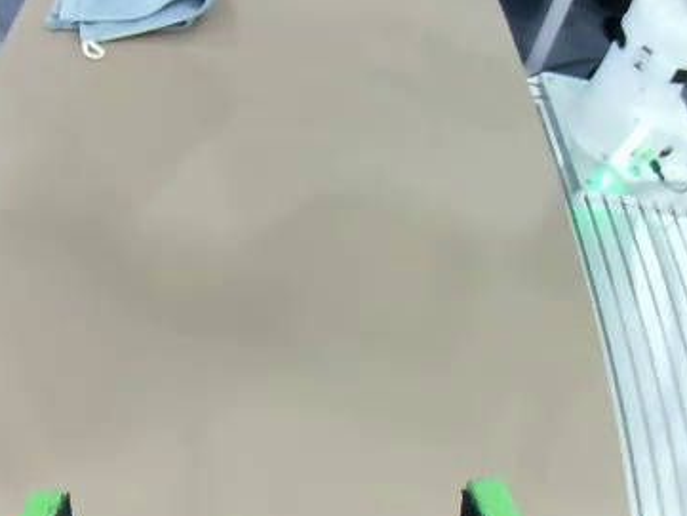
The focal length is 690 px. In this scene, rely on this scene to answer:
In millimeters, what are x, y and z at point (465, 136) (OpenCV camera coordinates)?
(127, -126, 702)

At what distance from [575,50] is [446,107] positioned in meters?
1.94

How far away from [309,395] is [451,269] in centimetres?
17.7

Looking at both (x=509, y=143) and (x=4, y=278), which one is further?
(x=509, y=143)

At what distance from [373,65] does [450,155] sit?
0.14 metres

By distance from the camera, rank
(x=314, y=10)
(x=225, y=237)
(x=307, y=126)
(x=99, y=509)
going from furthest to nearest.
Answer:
(x=314, y=10) → (x=307, y=126) → (x=225, y=237) → (x=99, y=509)

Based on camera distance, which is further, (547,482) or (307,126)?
(307,126)

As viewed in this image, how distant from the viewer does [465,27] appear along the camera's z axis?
82.8 cm

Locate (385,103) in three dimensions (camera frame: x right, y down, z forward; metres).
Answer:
(0.045, -0.161, 0.710)

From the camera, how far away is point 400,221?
61.5 centimetres

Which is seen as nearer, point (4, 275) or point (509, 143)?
point (4, 275)

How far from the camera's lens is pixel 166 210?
1.893ft

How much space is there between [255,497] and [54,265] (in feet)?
0.82

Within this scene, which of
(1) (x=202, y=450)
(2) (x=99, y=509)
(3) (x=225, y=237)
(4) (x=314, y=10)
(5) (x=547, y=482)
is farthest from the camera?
(4) (x=314, y=10)

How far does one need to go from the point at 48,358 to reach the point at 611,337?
1.984ft

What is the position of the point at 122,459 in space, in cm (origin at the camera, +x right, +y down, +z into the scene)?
(-15.0, 13.8, 44.3)

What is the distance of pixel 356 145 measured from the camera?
663 mm

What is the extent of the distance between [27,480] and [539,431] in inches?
15.08

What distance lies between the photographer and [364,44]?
30.12 inches

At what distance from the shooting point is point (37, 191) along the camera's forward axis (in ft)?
1.86

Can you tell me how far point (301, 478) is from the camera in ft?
1.51

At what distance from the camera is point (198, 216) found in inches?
22.81

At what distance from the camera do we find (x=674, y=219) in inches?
35.80
